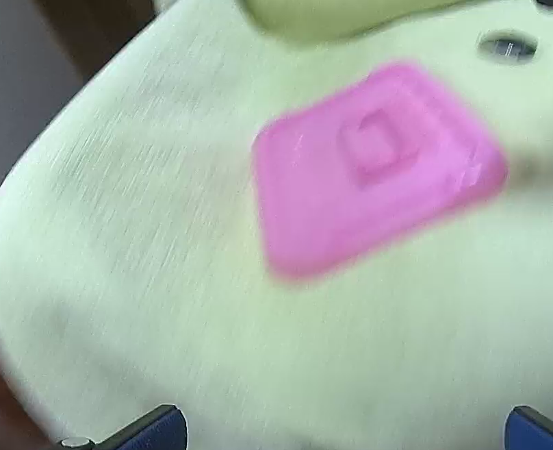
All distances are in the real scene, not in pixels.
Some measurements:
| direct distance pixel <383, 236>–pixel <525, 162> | 11.4 cm |
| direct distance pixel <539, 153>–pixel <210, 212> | 24.7 cm |
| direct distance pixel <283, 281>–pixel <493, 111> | 21.6 cm |
